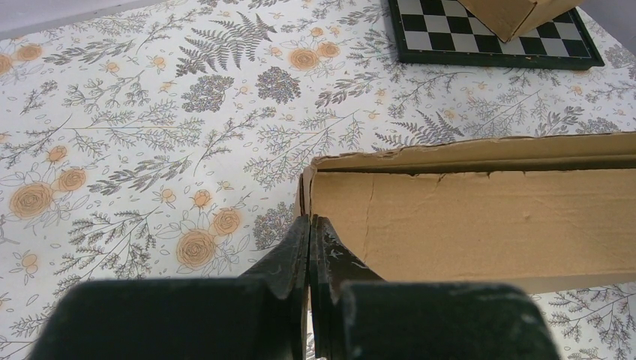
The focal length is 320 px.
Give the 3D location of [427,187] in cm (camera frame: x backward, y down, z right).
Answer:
(-17.8, 0.2, 5.9)

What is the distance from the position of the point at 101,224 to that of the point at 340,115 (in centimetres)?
29.7

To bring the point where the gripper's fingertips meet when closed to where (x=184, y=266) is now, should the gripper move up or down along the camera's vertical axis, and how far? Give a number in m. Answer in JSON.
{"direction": "down", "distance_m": 0.065}

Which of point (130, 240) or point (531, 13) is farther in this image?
point (531, 13)

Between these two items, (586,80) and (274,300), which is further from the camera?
(586,80)

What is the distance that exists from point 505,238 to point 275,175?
25.6 cm

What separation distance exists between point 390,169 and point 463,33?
15.90 inches

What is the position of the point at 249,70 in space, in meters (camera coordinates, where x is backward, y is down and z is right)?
(-0.432, -0.152, -0.094)

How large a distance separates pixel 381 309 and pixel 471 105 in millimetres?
477

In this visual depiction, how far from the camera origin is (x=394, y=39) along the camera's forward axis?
1.582 ft

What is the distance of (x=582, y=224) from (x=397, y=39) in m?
0.362

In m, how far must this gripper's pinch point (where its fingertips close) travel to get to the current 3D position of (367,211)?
0.034

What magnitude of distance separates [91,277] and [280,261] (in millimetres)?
314

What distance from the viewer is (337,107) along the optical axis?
16.57 inches

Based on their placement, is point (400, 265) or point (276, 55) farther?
point (276, 55)

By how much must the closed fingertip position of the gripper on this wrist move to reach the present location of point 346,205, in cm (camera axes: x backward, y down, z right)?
(-2.0, -0.7, 1.6)

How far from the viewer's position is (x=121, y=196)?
346 mm

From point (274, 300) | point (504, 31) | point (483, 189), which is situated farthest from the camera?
point (504, 31)

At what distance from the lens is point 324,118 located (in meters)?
0.412

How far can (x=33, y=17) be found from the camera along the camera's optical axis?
43.2cm

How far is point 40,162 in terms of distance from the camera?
1.156 ft

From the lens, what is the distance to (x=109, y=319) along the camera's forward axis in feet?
0.100

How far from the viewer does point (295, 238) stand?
0.359 ft

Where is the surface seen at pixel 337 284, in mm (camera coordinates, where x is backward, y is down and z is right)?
(-73, 23, 4)

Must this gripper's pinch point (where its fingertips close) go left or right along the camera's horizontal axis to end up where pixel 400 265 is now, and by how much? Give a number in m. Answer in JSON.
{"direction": "right", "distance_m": 0.042}

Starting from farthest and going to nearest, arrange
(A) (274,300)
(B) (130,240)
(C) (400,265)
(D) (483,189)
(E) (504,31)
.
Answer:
(E) (504,31) > (B) (130,240) > (D) (483,189) > (C) (400,265) > (A) (274,300)

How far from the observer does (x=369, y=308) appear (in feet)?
0.103
